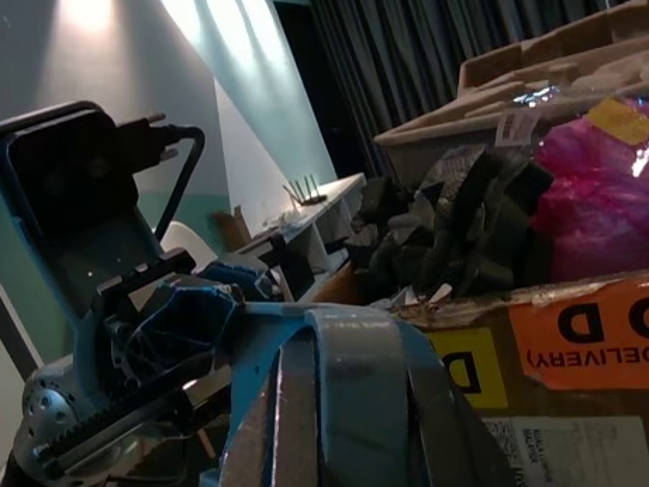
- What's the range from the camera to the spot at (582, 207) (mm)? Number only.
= 322
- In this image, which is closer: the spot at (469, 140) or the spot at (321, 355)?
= spot at (321, 355)
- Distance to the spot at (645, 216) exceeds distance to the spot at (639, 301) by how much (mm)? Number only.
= 47
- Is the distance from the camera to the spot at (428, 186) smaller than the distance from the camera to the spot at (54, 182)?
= No
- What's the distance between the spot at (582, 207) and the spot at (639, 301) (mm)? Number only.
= 80
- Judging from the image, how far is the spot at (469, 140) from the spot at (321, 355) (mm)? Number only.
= 419
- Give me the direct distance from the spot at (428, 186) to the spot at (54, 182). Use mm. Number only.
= 220
